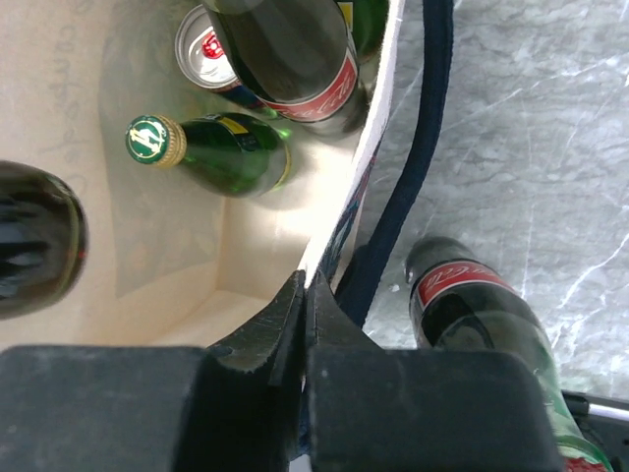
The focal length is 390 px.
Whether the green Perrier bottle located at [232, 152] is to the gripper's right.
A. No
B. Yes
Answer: A
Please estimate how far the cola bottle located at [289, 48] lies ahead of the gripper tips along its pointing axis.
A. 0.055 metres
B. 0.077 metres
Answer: B
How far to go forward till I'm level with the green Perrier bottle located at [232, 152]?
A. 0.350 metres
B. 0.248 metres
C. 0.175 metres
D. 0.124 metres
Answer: D
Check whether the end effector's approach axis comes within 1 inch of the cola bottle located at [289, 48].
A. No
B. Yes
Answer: A
